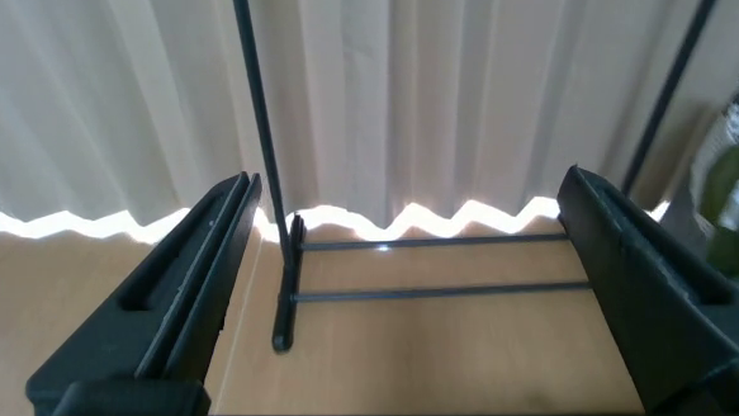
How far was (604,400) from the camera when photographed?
2.486 ft

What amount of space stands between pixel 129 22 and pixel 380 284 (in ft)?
2.46

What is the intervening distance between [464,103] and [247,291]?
65.3 centimetres

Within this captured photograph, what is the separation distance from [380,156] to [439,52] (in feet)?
0.82

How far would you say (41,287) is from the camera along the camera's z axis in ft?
3.33

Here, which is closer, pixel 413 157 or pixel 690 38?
pixel 690 38

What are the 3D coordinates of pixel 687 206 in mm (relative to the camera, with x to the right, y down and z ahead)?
(589, -4, 747)

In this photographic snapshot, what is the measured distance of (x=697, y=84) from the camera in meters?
0.88

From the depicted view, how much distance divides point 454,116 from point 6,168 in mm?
1084

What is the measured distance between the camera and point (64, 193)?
1.07 meters

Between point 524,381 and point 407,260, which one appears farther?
point 407,260

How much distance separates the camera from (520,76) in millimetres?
863

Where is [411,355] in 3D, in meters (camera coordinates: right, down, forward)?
(0.085, 0.298, 0.839)

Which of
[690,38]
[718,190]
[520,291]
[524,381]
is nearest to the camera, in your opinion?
[718,190]

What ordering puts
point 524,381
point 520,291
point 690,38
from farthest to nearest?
point 520,291, point 524,381, point 690,38

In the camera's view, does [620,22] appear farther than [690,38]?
Yes

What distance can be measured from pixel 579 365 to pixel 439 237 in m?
0.43

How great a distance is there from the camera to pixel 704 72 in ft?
2.84

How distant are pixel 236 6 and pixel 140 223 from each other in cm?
75.4

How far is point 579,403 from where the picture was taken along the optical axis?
75.5cm

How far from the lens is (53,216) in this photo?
1.13 metres

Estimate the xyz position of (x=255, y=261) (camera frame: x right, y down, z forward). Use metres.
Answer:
(-0.285, 0.133, 1.043)

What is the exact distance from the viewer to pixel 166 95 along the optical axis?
0.89m
